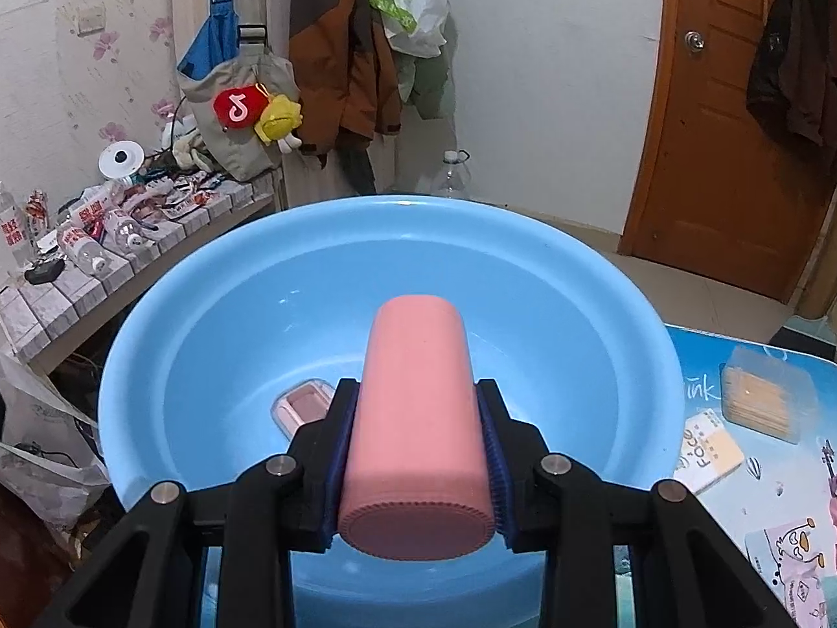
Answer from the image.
Question: Bucketing x into two bins where bin 0 is the right half, which does the part of the small card box at [705, 450] fall in, column 1 or column 0?
Answer: Column 0.

Question: Does dragging the blue basin at [169, 307] rightward take it away from the middle of the image?
Answer: No.

